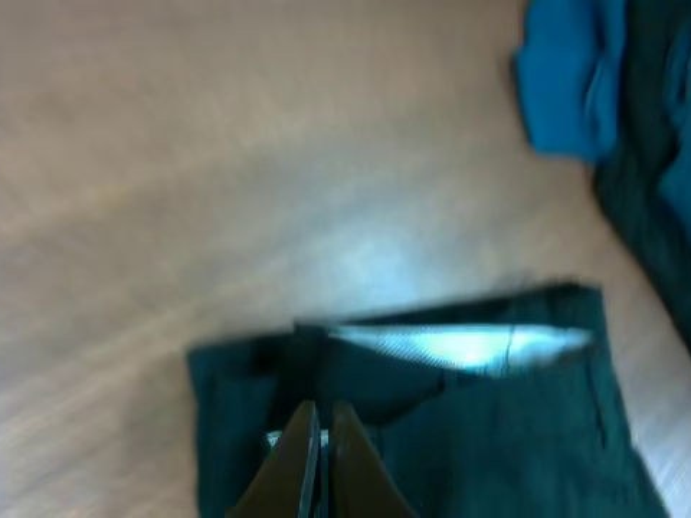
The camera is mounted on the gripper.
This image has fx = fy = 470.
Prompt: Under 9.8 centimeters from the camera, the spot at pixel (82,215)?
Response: Nope.

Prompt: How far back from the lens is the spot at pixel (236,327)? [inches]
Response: Looks like 8.6 inches.

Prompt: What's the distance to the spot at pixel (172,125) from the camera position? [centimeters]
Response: Approximately 22.2 centimeters.

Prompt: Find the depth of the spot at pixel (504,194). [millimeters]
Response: Close to 329 millimeters.

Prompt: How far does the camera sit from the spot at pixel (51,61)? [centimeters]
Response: That's 20.1 centimeters.

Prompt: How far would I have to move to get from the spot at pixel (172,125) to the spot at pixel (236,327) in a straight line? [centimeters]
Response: Estimated: 10.2 centimeters.

